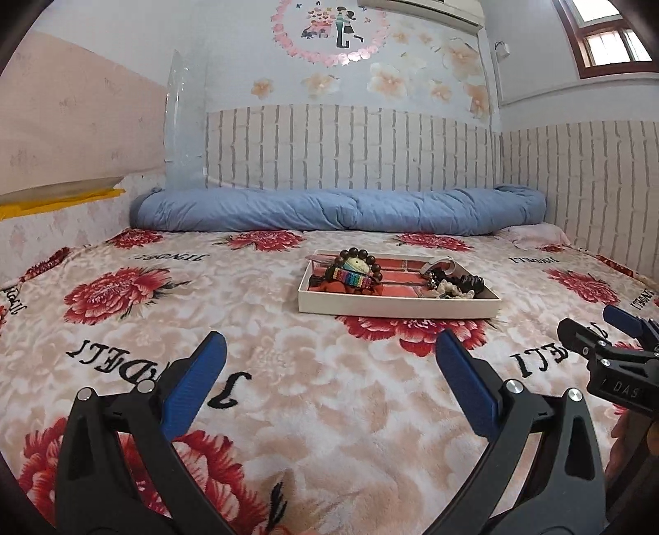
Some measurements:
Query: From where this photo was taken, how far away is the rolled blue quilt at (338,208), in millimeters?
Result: About 949 millimeters from the camera.
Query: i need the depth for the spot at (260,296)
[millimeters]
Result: Roughly 414 millimeters.
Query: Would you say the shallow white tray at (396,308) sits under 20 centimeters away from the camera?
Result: No.
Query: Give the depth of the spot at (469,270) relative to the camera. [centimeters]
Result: 56.0 centimeters.
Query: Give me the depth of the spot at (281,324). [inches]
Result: About 13.4 inches.
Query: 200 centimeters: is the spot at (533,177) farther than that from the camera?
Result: No.
